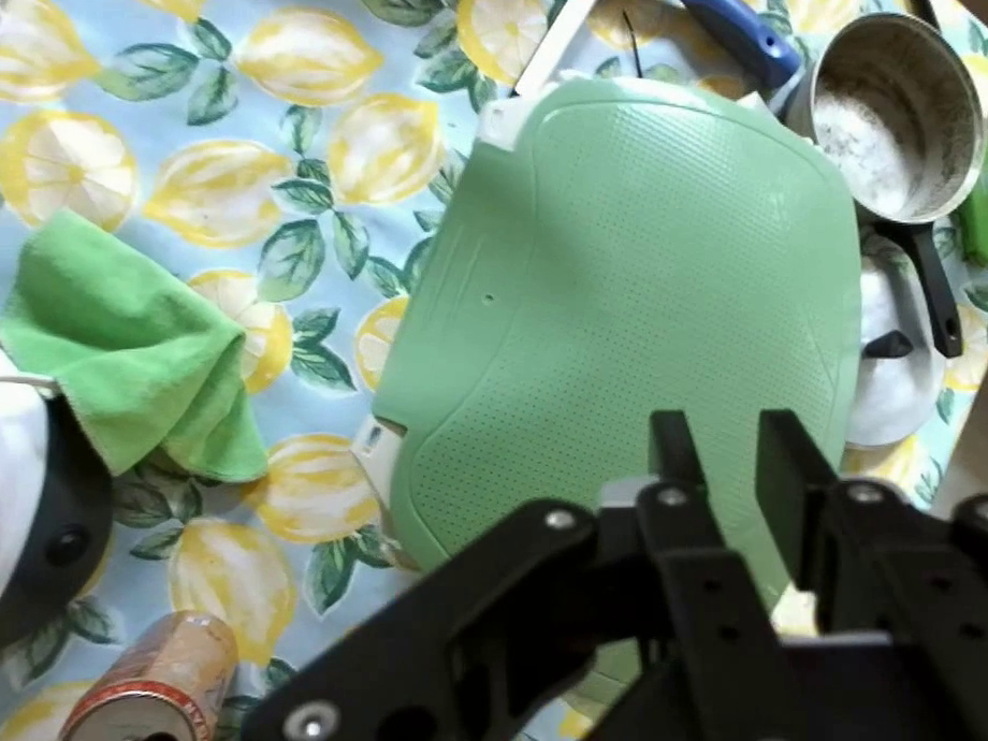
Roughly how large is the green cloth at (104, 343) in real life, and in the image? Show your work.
True size ≈ 17.2 cm
Endpoints: (17, 274), (266, 470)
Size in pixels = sqrt((266 - 17)^2 + (470 - 274)^2) = 317 px
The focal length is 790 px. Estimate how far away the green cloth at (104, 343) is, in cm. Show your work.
Depth = focal length * true size / size in pixels = 790 * 17.2 / 317 = 42.9 cm
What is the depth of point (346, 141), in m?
0.513
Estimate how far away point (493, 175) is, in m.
0.297
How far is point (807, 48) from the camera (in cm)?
63.8
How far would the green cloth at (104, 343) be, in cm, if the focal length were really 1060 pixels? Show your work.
Depth = focal length * true size / size in pixels = 1060 * 17.2 / 317 = 57.5 cm
